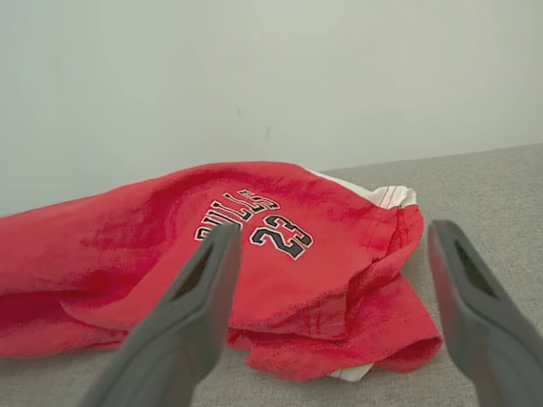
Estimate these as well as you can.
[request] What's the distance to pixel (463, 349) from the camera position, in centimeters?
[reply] 8.1 cm.
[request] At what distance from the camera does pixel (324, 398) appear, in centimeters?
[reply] 22.9 cm.
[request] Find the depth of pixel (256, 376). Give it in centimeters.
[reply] 25.1 cm.
